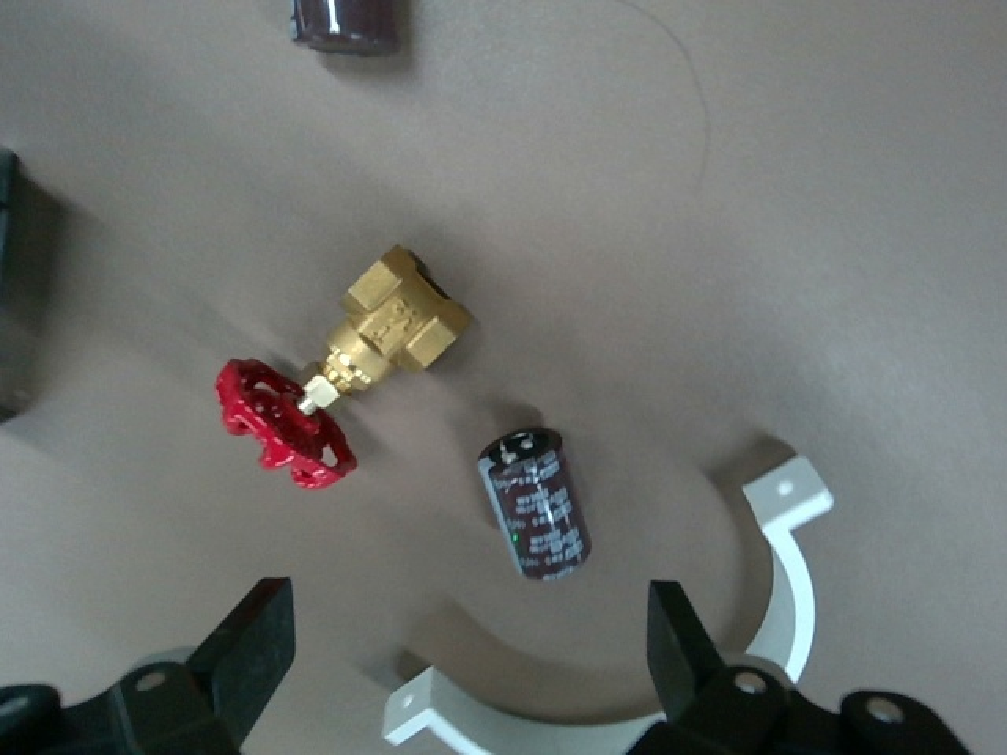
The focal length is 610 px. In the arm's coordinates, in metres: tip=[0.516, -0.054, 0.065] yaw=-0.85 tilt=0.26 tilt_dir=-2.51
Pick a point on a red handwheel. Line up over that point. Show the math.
Red handwheel: pixel (280, 419)
Going straight down, the gripper lands at: (485, 483)
Gap right in the picture ~ -0.059 m
Gap up in the picture ~ 0.042 m
Picture right, in the arm's axes = (cos(yaw), sin(yaw)) = (cos(-0.85), sin(-0.85)) = (0.660, -0.751)
Picture up, in the arm's axes = (-sin(yaw), cos(yaw)) = (0.751, 0.660)
Move = gap right * picture right + gap up * picture up = -0.059 * (0.660, -0.751) + 0.042 * (0.751, 0.660) = (-0.007, 0.072) m
Goal = tip + move = (0.516, -0.054) + (-0.007, 0.072) = (0.509, 0.018) m
Length of the move = sqrt((-0.007)**2 + 0.072**2) = 0.072 m
Lined up before the move (within 0.02 m)? 0.072 >= 0.02, so no
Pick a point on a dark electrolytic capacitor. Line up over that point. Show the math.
Dark electrolytic capacitor: pixel (534, 504)
Going straight down, the gripper lands at: (485, 483)
Gap right in the picture ~ 0.019 m
Gap up in the picture ~ 0.008 m (measured parallel to the ground, though from here the point appears below the landing spot)
Picture right, in the arm's axes = (cos(yaw), sin(yaw)) = (cos(-0.85), sin(-0.85)) = (0.660, -0.751)
Picture up, in the arm's axes = (-sin(yaw), cos(yaw)) = (0.751, 0.660)
Move = gap right * picture right + gap up * picture up = 0.019 * (0.660, -0.751) + 0.008 * (0.751, 0.660) = (0.019, -0.009) m
Goal = tip + move = (0.516, -0.054) + (0.019, -0.009) = (0.535, -0.063) m
Length of the move = sqrt(0.019**2 + (-0.009)**2) = 0.021 m
Lined up before the move (within 0.02 m)? 0.021 >= 0.02, so no
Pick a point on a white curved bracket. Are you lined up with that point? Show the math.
White curved bracket: pixel (781, 606)
Going straight down, the gripper lands at: (485, 483)
Gap right in the picture ~ 0.114 m
Gap up in the picture ~ -0.048 m
Picture right, in the arm's axes = (cos(yaw), sin(yaw)) = (cos(-0.85), sin(-0.85)) = (0.660, -0.751)
Picture up, in the arm's axes = (-sin(yaw), cos(yaw)) = (0.751, 0.660)
Move = gap right * picture right + gap up * picture up = 0.114 * (0.660, -0.751) + (-0.048) * (0.751, 0.660) = (0.039, -0.117) m
Goal = tip + move = (0.516, -0.054) + (0.039, -0.117) = (0.555, -0.171) m
Length of the move = sqrt(0.039**2 + (-0.117)**2) = 0.123 m
Lined up (within 0.02 m)? 0.123 >= 0.02, so no
